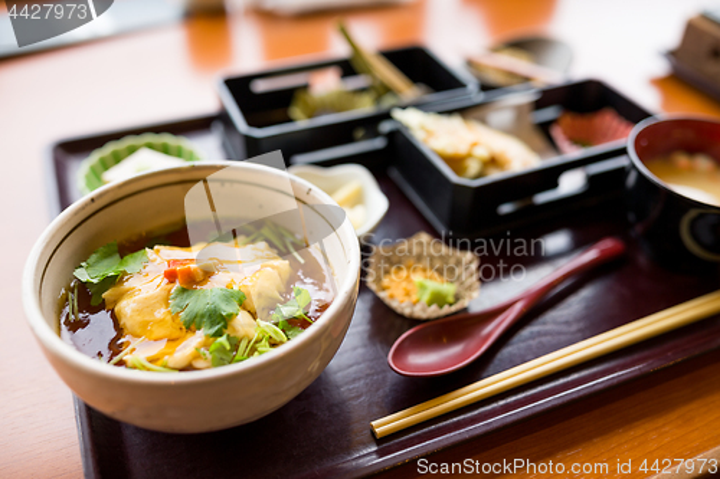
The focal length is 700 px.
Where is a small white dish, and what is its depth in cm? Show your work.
Pixel: (343, 177)
Edge pixels: (298, 164), (386, 212)
Size in the image = √((386 - 298)² + (212 - 164)²) = 100 px
Actual size ≈ 6.1 cm
Depth = focal length · actual size / size in the image = 700 · 6.1 / 100 = 42.7 cm
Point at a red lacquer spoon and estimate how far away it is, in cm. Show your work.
Pixel: (483, 324)
Edge pixels: (396, 370), (624, 243)
Size in the image = √((624 - 396)² + (370 - 243)²) = 261 px
Actual size ≈ 13.4 cm
Depth = focal length · actual size / size in the image = 700 · 13.4 / 261 = 35.9 cm
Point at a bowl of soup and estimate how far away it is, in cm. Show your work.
Pixel: (193, 295)
Edge pixels: (29, 321), (357, 266)
Size in the image = √((357 - 29)² + (321 - 266)²) = 333 px
Actual size ≈ 15.1 cm
Depth = focal length · actual size / size in the image = 700 · 15.1 / 333 = 31.7 cm
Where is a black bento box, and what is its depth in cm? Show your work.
Pixel: (516, 187)
Edge pixels: (409, 196), (648, 115)
Size in the image = √((648 - 409)² + (196 - 115)²) = 252 px
Actual size ≈ 15.6 cm
Depth = focal length · actual size / size in the image = 700 · 15.6 / 252 = 43.3 cm
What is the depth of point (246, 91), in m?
0.51
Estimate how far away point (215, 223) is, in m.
0.36
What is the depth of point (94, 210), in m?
0.33
